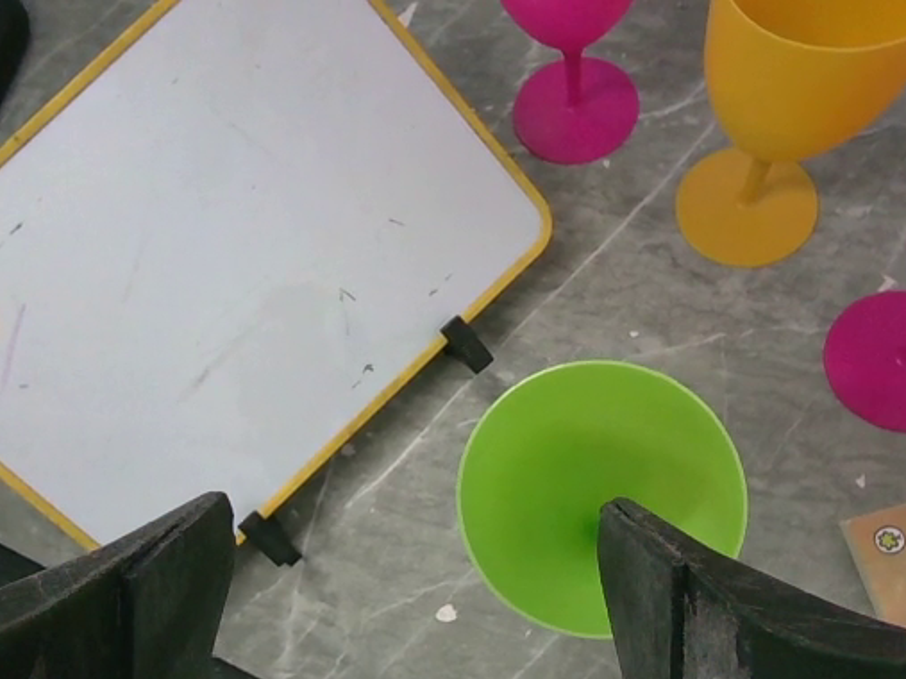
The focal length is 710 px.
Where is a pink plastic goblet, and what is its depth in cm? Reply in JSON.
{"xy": [578, 108], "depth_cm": 42.1}
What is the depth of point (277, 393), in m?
0.364
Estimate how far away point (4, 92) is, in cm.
52.5
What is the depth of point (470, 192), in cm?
36.7
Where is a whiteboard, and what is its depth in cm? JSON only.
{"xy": [217, 254], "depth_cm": 34.7}
